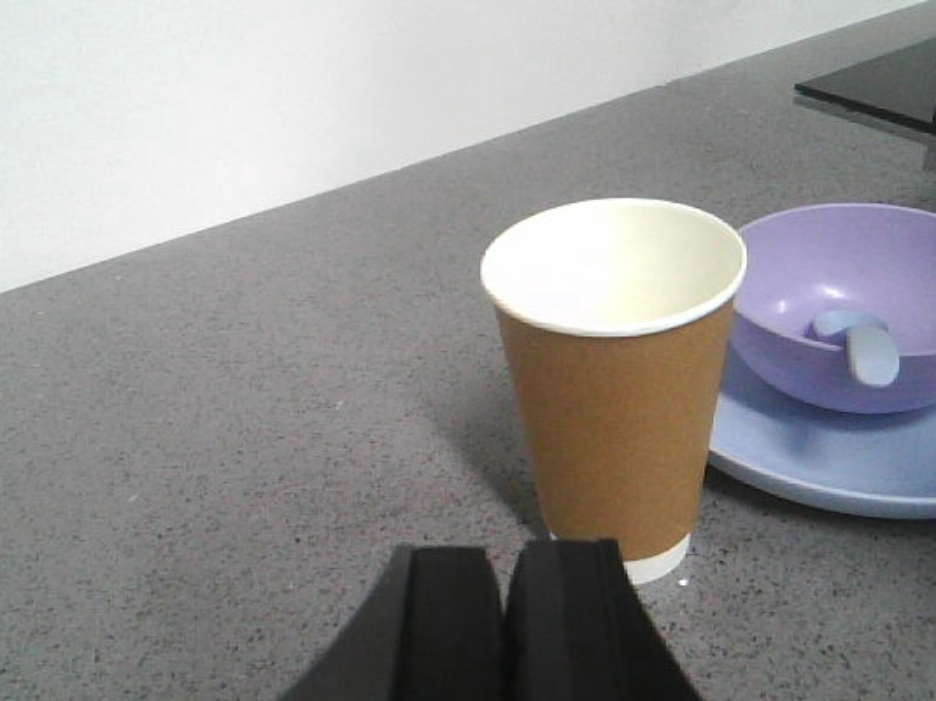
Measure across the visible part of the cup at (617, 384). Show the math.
Actual span ≈ 7.1 cm
Edge pixels: (509, 363), (713, 404)
Apparent span = √((713 − 509)² + (404 − 363)²) = 208 px
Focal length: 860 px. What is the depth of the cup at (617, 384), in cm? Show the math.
Distance from the camera = focal length × actual span / apparent span = 860 × 7.1 / 208 = 29.4 cm
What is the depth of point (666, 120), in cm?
73.5
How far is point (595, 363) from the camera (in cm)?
27.0
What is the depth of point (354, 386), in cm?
47.3
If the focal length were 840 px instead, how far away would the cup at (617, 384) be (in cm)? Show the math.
Distance from the camera = focal length × actual span / apparent span = 840 × 7.1 / 208 = 28.7 cm
